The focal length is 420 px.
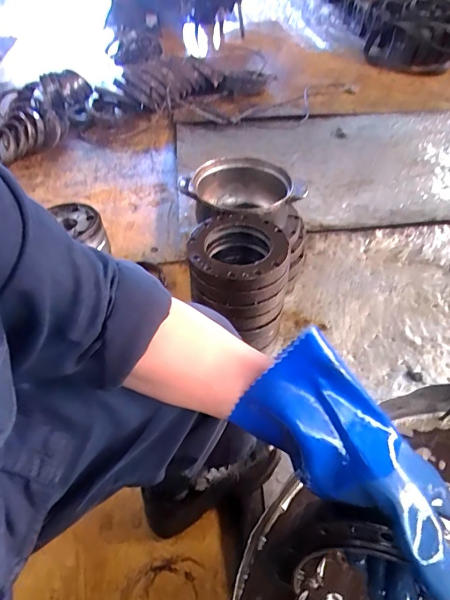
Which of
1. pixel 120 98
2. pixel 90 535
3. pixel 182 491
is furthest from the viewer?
pixel 120 98

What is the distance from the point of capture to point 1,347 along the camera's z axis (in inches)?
10.64

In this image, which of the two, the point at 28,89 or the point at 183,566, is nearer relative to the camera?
the point at 183,566

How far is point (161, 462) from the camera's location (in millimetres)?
410

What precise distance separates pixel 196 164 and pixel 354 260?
0.738 metres

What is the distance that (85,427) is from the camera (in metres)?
0.405

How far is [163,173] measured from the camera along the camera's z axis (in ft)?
5.334

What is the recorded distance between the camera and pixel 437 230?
1.186 m

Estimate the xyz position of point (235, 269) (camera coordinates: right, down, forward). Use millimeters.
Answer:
(19, -55, 763)

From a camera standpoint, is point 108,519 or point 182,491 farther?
point 108,519

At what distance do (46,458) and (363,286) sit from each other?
0.915m

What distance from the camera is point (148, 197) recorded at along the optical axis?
4.997 ft

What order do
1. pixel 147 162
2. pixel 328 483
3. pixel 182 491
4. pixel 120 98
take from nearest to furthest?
pixel 328 483 → pixel 182 491 → pixel 147 162 → pixel 120 98

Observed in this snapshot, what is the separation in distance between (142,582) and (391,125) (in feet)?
5.879

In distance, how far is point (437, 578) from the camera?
0.282 m

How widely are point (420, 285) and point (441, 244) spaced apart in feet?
0.537

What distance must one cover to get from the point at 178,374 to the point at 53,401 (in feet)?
0.430

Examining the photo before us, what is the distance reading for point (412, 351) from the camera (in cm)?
96.6

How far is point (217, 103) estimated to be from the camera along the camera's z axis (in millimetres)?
2103

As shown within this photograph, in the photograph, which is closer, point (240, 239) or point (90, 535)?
point (90, 535)

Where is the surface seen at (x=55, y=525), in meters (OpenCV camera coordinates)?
(-0.164, 0.219, 0.408)

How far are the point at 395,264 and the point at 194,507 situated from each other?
32.19 inches

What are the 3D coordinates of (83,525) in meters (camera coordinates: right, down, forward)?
(-0.251, 0.399, 0.744)
